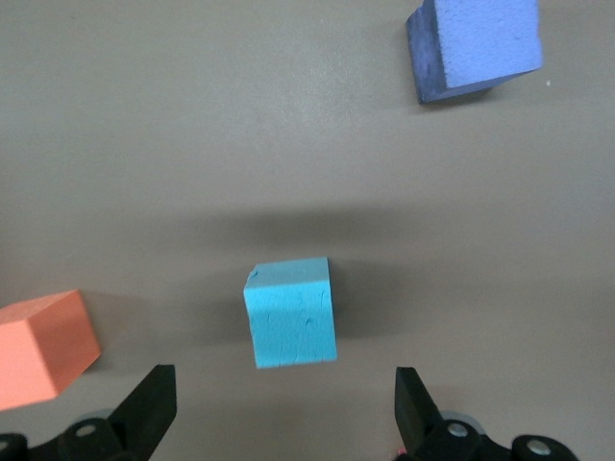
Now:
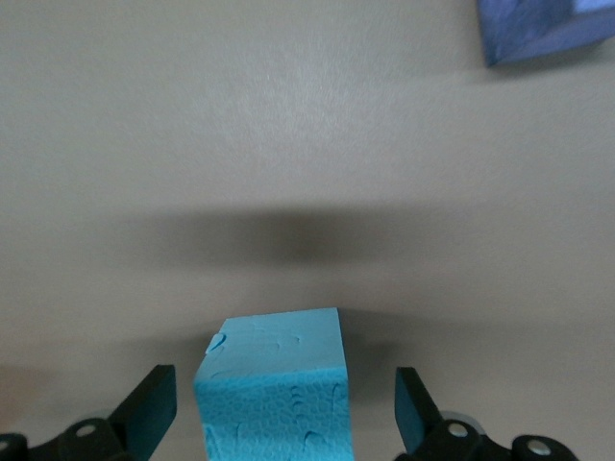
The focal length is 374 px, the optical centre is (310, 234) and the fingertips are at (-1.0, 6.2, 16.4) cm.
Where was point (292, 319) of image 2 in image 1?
[298, 262]
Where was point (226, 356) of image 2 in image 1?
[259, 279]
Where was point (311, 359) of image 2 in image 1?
[309, 278]
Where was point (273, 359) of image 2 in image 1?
[287, 279]
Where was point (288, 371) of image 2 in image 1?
[296, 284]
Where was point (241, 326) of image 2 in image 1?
[266, 267]
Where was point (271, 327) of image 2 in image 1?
[285, 266]
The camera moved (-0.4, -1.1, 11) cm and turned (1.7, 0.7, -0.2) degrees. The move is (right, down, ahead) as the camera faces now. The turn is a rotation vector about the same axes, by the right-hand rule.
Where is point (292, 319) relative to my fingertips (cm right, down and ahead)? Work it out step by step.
In image 1: (298, 262)
Lens distortion: small
With the camera's turn undone = (298, 262) rotated by (-1.7, -0.7, 0.2) degrees = (293, 273)
Parallax in y = 273 - 319 = -46 px
Pixels from centre = 273 - 234 = 39 px
Depth = (focal length · move down - pixels from centre · move ahead) / parallax = (374 · (-1.1) - 39 · 11) / (-46) = (-411.4 - 429) / (-46) = -840.4 / (-46) = 18.3 cm
Right of the camera = (x - centre x) · depth / focal length = (292 - 310) · 18.3 / 374 = -0.9 cm
Down from the camera = (y - centre y) · depth / focal length = (319 - 234) · 18.3 / 374 = 4.2 cm
From the fingertips = (right, down, depth) - fingertips = (-0.9, 4.2, 18.3) - (-1.0, 6.2, 16.4) = (0.1, -2.0, 1.9) cm
Between the fingers? no
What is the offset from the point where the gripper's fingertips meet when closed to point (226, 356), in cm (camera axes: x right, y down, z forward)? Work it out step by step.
In image 1: (259, 279)
Lens distortion: small
With the camera's turn undone = (259, 279) rotated by (-1.7, -0.7, 0.2) degrees = (254, 290)
Parallax in y = 290 - 356 = -66 px
Pixels from centre = 290 - 234 = 56 px
Depth = (focal length · move down - pixels from centre · move ahead) / parallax = (374 · (-1.1) - 56 · 11) / (-66) = (-411.4 - 616) / (-66) = -1027.4 / (-66) = 15.6 cm
Right of the camera = (x - centre x) · depth / focal length = (226 - 310) · 15.6 / 374 = -3.5 cm
Down from the camera = (y - centre y) · depth / focal length = (356 - 234) · 15.6 / 374 = 5.1 cm
From the fingertips = (right, down, depth) - fingertips = (-3.5, 5.1, 15.6) - (-1.0, 6.2, 16.4) = (-2.5, -1.1, -0.8) cm
Between the fingers? maybe
